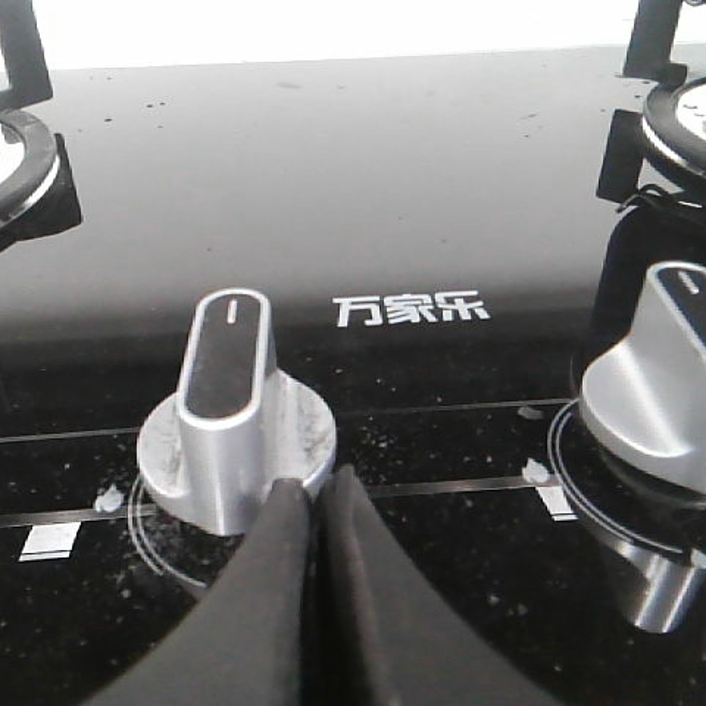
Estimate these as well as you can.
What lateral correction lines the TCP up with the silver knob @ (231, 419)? left: 1.4 centimeters
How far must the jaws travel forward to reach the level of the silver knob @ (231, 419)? around 1.6 centimeters
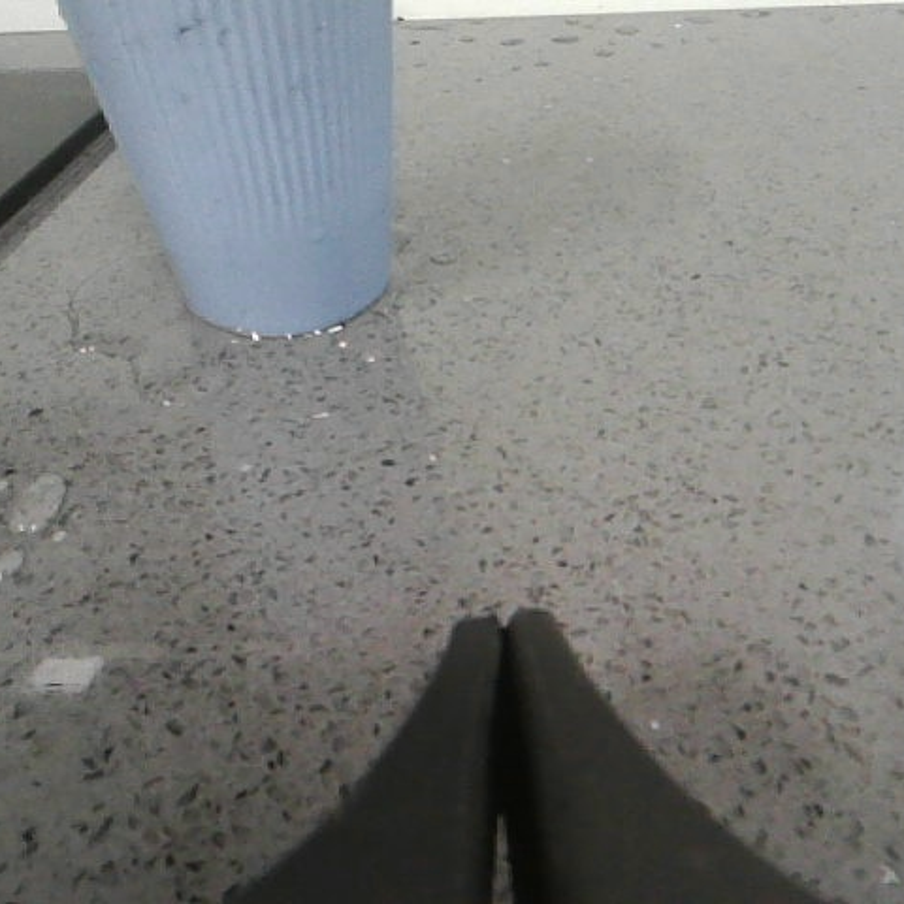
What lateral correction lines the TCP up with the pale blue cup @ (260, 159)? left: 5.5 centimeters
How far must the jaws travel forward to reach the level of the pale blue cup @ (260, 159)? around 11.8 centimeters
